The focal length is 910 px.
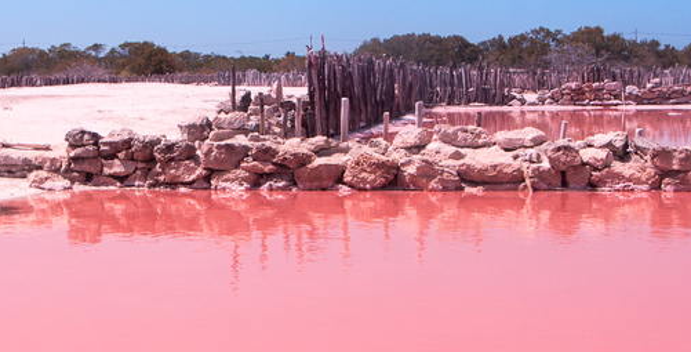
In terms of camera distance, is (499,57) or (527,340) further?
(499,57)

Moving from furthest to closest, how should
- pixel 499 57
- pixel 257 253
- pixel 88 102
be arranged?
pixel 499 57 → pixel 88 102 → pixel 257 253

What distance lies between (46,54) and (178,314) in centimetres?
5626

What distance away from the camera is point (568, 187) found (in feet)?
31.3

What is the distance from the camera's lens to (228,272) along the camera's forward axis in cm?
539

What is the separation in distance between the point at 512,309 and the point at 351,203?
409 centimetres

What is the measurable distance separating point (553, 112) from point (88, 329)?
2549 centimetres

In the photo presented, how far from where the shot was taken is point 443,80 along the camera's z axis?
3043 cm

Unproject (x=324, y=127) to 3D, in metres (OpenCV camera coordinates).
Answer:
(-0.34, -0.74, 14.09)

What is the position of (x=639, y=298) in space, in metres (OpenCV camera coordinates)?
(1.46, 0.62, 4.90)

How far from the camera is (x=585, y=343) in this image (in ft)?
13.5

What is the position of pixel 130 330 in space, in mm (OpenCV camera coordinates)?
(-983, 708, 4094)

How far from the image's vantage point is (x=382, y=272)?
544cm

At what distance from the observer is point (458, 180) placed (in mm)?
9458

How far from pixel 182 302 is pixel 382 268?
1403mm

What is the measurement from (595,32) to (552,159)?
5196 cm

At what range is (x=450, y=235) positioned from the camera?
22.4 ft

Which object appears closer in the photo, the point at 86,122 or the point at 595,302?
the point at 595,302

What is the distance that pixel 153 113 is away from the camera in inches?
691

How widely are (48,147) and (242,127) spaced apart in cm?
237

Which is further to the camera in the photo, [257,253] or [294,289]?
[257,253]

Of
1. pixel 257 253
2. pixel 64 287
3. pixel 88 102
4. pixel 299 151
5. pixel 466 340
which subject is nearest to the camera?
pixel 466 340

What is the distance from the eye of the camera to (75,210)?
26.3 feet
